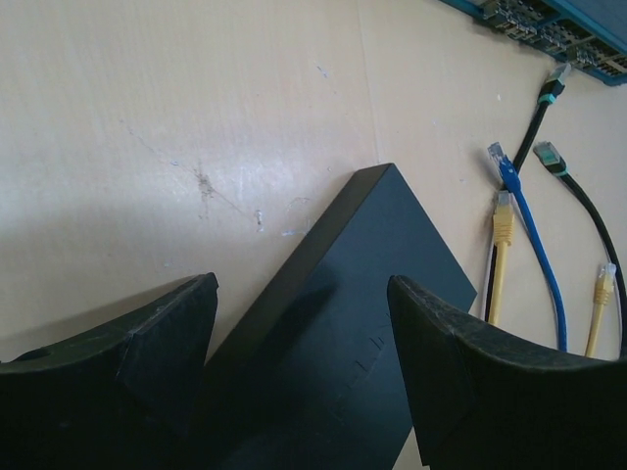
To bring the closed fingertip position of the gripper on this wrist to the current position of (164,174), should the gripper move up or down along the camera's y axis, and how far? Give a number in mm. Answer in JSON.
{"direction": "up", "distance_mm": 41}

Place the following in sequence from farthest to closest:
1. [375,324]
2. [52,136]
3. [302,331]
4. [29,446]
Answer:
[375,324] > [302,331] > [52,136] > [29,446]

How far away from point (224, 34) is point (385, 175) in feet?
0.296

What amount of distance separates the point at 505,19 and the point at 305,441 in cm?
28.1

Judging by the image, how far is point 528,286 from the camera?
12.09 inches

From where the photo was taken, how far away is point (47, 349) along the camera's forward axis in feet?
0.263

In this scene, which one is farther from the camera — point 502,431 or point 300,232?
point 300,232

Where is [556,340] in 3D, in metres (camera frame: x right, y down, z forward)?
(0.214, 0.089, 0.338)

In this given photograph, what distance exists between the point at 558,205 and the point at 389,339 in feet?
0.858

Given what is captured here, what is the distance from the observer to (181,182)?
0.145 m

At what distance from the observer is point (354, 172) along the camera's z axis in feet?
0.646

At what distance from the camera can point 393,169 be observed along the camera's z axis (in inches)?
7.06

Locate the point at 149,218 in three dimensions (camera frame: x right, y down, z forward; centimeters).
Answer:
(-6.0, -0.8, 13.8)

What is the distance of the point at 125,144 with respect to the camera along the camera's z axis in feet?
0.438

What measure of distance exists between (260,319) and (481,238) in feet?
0.604

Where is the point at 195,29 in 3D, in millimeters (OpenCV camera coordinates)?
(-47, -82, 149)

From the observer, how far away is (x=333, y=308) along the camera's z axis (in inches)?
6.16

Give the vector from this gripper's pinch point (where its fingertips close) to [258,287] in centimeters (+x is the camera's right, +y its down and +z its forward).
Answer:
(-1.9, 0.4, 1.4)

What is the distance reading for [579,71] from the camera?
0.375 metres

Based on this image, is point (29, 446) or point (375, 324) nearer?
point (29, 446)

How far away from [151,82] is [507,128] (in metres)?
0.258

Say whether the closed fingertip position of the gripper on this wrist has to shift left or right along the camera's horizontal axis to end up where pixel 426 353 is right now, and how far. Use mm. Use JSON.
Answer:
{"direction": "right", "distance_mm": 35}

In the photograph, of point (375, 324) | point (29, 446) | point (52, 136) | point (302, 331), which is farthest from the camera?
point (375, 324)

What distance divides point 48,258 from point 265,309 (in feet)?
0.247

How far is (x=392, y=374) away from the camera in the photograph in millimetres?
175

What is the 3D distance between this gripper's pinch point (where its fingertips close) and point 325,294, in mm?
12
